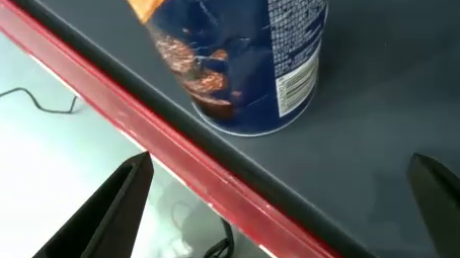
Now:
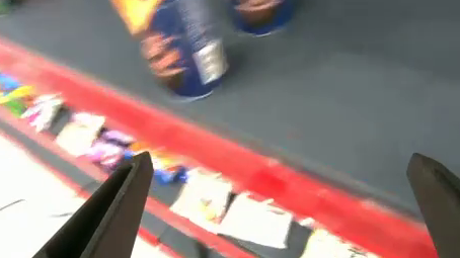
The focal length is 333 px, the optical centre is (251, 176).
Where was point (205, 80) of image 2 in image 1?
[283, 112]
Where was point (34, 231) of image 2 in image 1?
[36, 128]
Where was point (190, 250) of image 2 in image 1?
hidden
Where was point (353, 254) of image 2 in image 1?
hidden
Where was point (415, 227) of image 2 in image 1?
out of view
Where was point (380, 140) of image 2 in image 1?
out of view
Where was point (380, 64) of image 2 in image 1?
out of view
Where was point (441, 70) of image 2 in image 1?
out of view
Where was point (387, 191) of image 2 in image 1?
out of view
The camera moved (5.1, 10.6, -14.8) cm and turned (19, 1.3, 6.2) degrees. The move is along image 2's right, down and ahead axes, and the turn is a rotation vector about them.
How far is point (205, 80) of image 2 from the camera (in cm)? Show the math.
Match in image 1: (283, 112)
Lens distortion: small
Corrected for the turn = (283, 112) rotated by (-19, -1.3, -6.2) degrees = (274, 221)
Shift in y = 221 - 80 = 141 px
Pixels from centre = 221 - 176 = 45 px
Depth = (focal length * move down - pixels from centre * move ahead) / shift = (333 * 10.6 - 45 * (-14.8)) / 141 = (3529.8 - (-666)) / 141 = 4195.8 / 141 = 29.8 cm
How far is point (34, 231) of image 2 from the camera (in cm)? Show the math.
Match in image 1: (36, 128)
Lens distortion: small
Corrected for the turn = (36, 128) rotated by (-19, -1.3, -6.2) degrees = (23, 264)
Shift in y = 264 - 231 = 33 px
Pixels from centre = 264 - 176 = 88 px
Depth = (focal length * move down - pixels from centre * move ahead) / shift = (333 * 10.6 - 88 * (-14.8)) / 33 = (3529.8 - (-1302.4)) / 33 = 4832.2 / 33 = 146.4 cm
